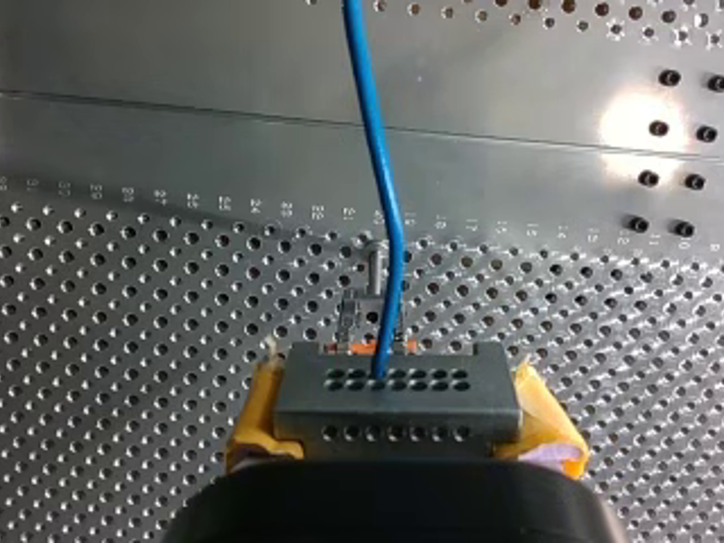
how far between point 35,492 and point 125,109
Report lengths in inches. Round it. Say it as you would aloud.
Eleven inches
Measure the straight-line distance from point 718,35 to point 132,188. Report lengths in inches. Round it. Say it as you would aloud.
Fifteen inches
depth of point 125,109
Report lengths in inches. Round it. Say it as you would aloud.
Seventeen inches
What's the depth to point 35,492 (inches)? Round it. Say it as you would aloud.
Twenty inches
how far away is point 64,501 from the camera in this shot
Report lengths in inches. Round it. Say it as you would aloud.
Twenty inches
